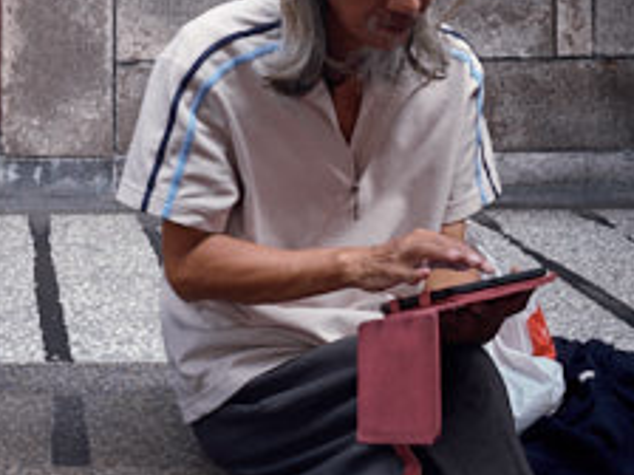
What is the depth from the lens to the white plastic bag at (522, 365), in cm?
237.7
